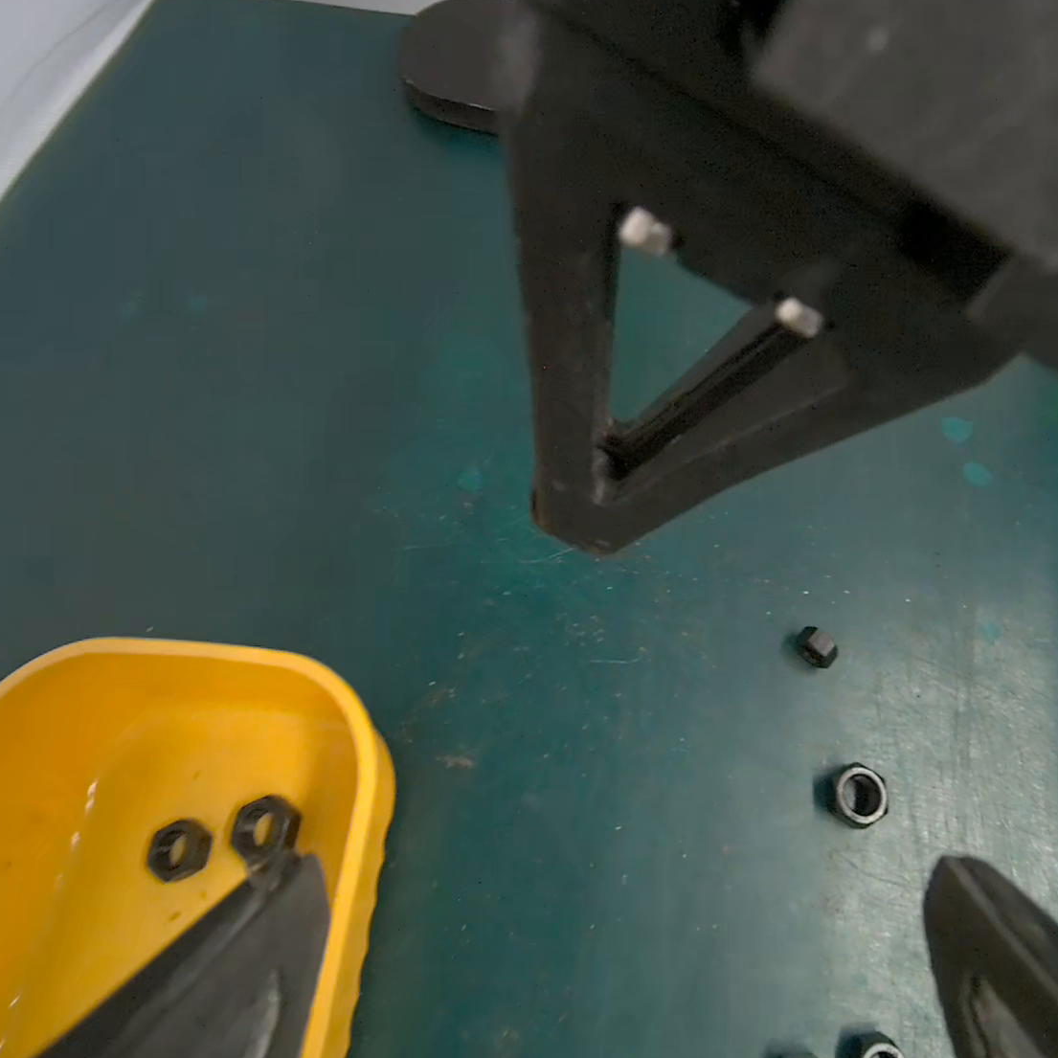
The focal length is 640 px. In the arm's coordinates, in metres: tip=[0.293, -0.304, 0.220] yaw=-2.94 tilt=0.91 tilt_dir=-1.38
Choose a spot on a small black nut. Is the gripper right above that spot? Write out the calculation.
Small black nut: pixel (818, 645)
Where the gripper would land: (621, 868)
Error right in the picture: about 0.094 m
Error up in the picture: about 0.089 m
Picture right, in the arm's axes = (cos(yaw), sin(yaw)) = (cos(-2.94), sin(-2.94)) = (-0.980, -0.200)
Picture up, in the arm's axes = (-sin(yaw), cos(yaw)) = (0.200, -0.980)
Move = error right * picture right + error up * picture up = 0.094 * (-0.980, -0.200) + 0.089 * (0.200, -0.980) = (-0.074, -0.106) m
Target = tip + move = (0.293, -0.304) + (-0.074, -0.106) = (0.219, -0.410) m
Length of the move = sqrt((-0.074)^2 + (-0.106)^2) = 0.129 m
Lined up (within 0.02 m)? 0.129 >= 0.02, so no
